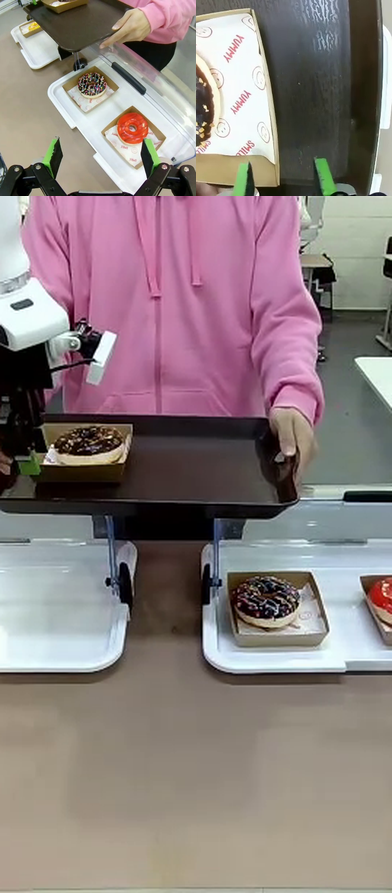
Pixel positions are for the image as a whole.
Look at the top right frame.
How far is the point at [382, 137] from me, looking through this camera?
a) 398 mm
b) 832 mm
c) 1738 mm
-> a)
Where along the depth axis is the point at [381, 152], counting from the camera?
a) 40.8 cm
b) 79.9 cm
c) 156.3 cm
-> a)
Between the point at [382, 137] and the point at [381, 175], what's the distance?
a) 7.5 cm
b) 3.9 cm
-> a)
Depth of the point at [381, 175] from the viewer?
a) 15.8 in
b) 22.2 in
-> a)
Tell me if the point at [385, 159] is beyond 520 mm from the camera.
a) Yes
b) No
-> b)
